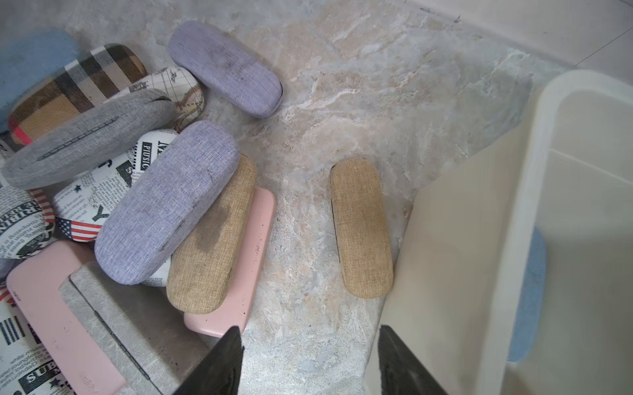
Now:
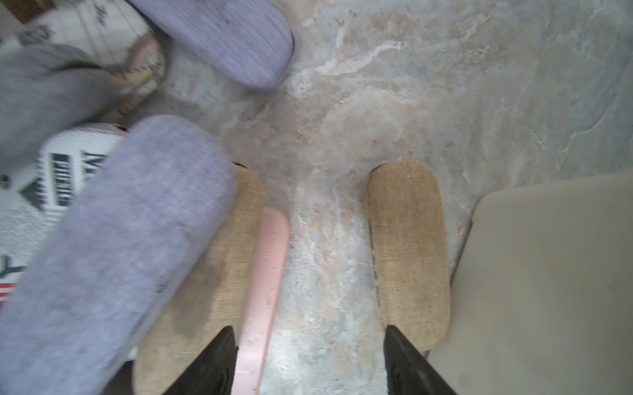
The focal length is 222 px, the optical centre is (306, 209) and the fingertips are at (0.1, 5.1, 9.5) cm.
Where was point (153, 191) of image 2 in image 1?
[196, 153]
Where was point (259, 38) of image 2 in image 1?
[260, 87]
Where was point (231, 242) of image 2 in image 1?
[234, 195]
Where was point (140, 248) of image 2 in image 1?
[187, 181]
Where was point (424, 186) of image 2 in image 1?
[366, 174]
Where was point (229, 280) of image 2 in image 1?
[232, 218]
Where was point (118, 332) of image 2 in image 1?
[169, 227]
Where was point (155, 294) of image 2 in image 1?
[191, 208]
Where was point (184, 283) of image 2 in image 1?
[205, 216]
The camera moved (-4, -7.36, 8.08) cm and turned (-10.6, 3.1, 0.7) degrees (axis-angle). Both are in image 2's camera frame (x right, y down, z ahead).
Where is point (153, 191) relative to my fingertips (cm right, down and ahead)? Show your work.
Same point in image 1: (196, 153)
Lens distortion: small, but non-square pixels can throw off triangulation
Depth by eye ≈ 10.3 cm
Right of the camera = (x − centre x) × depth ÷ focal length = (153 − 306) × 10.3 ÷ 222 = -7.1 cm
Down from the camera = (y − centre y) × depth ÷ focal length = (191 − 209) × 10.3 ÷ 222 = -0.8 cm
Offset = (right, down, depth) − fingertips = (-7.1, -0.8, 10.3) − (0.1, 5.1, 9.5) = (-7.2, -5.9, 0.8) cm
Between the fingers? no
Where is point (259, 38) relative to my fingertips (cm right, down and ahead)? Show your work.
Same point in image 1: (260, 87)
Lens distortion: small
Corrected for the turn = (260, 87) rotated by (10.6, -3.1, -0.7) degrees = (238, 25)
Shift in x = 238 − 259 = -21 px
Pixels from centre = 238 − 306 = -68 px
Depth = (focal length × move right − pixels from centre × move ahead) ÷ shift = (222 × (-4) − (-68) × 8.08) ÷ (-21) = (-888 − (-549.44)) ÷ (-21) = -338.56 ÷ (-21) = 16.1 cm
Right of the camera ≈ -3.4 cm
Down from the camera ≈ -11.6 cm
Offset = (right, down, depth) − fingertips = (-3.4, -11.6, 16.1) − (0.1, 5.1, 9.5) = (-3.5, -16.7, 6.6) cm
Between the fingers? no
